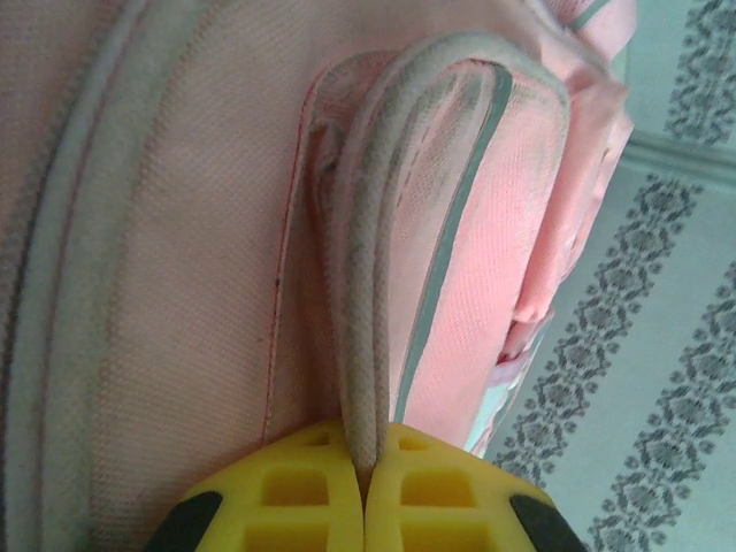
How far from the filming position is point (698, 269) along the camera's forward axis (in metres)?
0.573

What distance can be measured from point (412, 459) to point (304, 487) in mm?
18

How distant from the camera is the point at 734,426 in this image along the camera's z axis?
0.515 metres

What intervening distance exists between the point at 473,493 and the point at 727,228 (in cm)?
68.7

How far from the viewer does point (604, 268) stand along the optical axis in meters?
0.622

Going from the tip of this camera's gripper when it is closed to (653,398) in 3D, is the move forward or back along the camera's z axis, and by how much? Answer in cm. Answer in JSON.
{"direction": "forward", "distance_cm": 46.3}

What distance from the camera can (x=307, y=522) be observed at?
0.193 feet

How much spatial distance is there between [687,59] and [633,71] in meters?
0.049

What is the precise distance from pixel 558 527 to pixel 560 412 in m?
0.610

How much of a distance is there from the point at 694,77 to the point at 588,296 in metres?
0.282

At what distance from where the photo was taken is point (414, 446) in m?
0.079

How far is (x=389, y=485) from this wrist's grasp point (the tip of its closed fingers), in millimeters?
28

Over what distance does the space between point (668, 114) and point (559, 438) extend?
1.410ft

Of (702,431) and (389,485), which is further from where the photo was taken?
(702,431)

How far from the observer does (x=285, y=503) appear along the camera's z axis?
0.239 feet

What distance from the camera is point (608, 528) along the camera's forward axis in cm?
54.0

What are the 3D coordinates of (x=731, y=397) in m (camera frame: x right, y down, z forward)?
(0.434, 0.137, 0.523)

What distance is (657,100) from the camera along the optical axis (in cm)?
53.5

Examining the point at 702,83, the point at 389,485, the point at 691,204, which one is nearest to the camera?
the point at 389,485

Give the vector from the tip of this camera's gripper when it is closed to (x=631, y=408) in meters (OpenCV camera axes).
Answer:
(0.341, 0.128, 0.470)

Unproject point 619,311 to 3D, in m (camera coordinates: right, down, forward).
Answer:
(0.346, 0.042, 0.600)

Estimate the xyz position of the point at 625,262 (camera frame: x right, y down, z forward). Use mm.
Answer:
(361, -23, 613)

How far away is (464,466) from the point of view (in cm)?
7.2

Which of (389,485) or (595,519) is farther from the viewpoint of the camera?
(595,519)

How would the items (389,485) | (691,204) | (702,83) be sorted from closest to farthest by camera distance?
(389,485)
(702,83)
(691,204)

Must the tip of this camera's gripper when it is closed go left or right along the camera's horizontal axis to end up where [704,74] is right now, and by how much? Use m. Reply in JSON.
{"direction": "right", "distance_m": 0.362}
